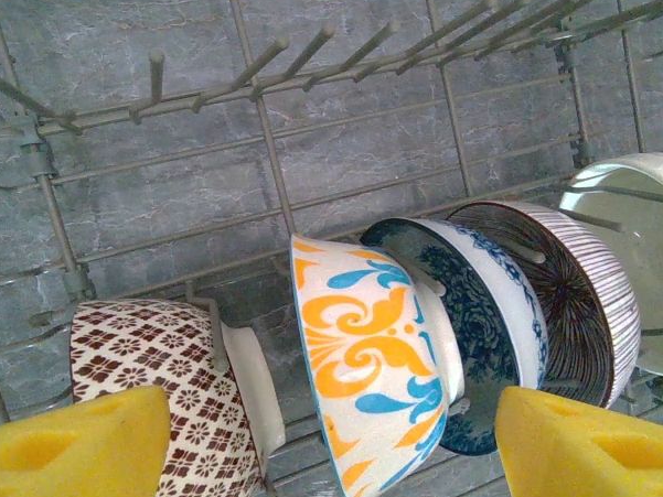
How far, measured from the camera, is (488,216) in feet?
0.645

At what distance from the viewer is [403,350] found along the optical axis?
149 mm

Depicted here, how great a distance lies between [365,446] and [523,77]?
0.276m

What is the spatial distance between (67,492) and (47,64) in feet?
0.808

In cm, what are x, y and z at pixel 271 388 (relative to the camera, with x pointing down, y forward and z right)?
(5.5, 17.0, -2.3)

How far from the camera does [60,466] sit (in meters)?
0.061

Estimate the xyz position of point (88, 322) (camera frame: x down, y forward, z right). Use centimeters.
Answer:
(2.6, 15.0, -8.5)

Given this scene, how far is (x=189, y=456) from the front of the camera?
0.136m

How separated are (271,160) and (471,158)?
14.6 centimetres

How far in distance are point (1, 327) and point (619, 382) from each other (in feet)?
0.968

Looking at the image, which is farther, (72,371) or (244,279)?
(244,279)

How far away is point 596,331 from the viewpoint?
0.529 ft

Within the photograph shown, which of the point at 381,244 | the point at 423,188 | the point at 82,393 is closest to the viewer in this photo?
the point at 82,393

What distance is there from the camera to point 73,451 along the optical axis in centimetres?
6.6

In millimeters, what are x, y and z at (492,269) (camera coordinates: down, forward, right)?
(8, 167, 63)

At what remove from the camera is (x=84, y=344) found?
141 mm

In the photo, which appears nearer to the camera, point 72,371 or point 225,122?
point 72,371

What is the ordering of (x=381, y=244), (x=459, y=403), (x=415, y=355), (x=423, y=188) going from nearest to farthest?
(x=415, y=355)
(x=459, y=403)
(x=381, y=244)
(x=423, y=188)

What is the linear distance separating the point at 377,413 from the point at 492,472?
221 mm

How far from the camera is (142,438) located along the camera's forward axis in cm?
8.1

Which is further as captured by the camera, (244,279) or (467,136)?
(467,136)

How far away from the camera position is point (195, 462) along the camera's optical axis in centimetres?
13.7

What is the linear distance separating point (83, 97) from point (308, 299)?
18.5cm
